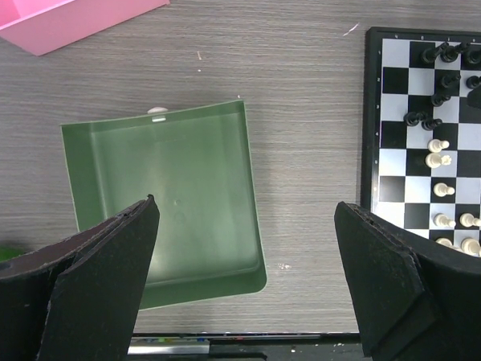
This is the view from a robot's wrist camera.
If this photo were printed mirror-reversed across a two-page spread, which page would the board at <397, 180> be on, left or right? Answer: left
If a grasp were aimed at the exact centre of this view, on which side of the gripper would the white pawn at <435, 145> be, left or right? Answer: right
